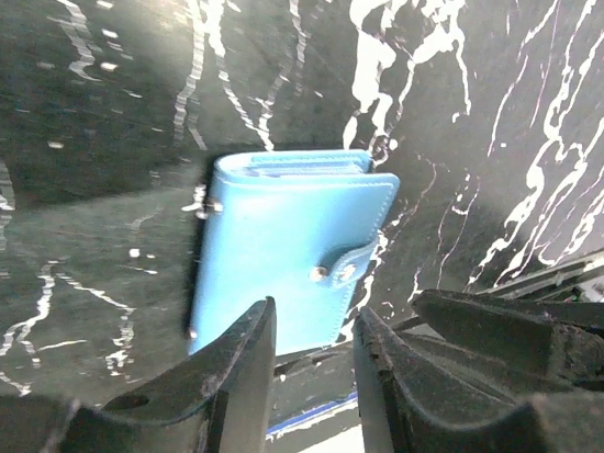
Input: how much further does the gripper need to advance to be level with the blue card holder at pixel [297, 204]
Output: Roughly 0.051 m ahead of the tips.
